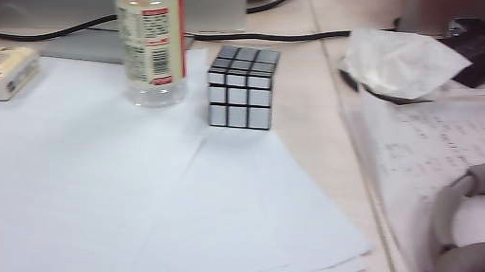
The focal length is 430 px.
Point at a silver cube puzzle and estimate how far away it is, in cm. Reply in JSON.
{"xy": [240, 75], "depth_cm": 37.9}
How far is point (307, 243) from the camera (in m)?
0.294
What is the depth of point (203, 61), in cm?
52.9
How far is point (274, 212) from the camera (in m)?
0.317
